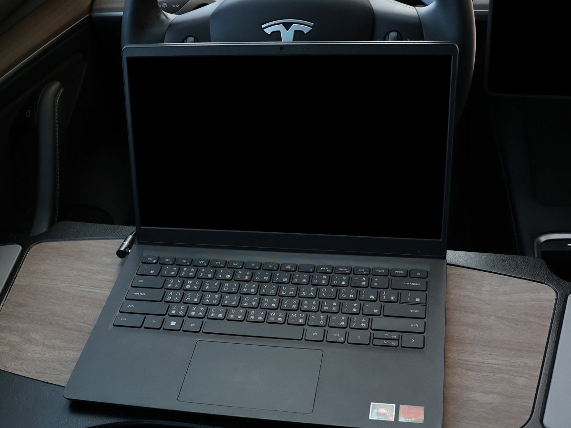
Find the distance between the laptop keyboard and the camera.
=> 79.8 cm
Along the viewing direction, how far away is the laptop?
=> 84.6 cm
the spot at pixel (285, 398) further than 35 cm from cam
=> yep
how far apart the laptop at (284, 236) and the laptop keyboard at (280, 300)
=> 7.8 cm
